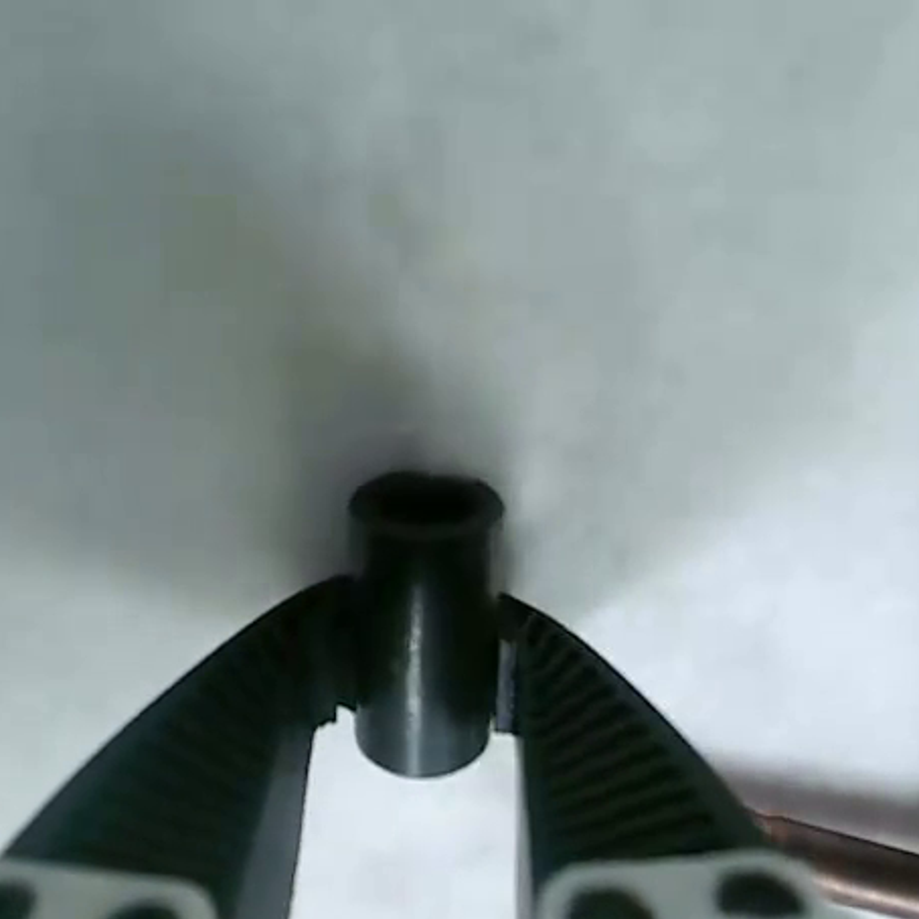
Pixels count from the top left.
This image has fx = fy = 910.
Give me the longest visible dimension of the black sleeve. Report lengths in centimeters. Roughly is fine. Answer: Roughly 4 centimeters
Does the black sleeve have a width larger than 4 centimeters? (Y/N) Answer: N
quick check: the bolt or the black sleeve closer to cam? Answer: The black sleeve
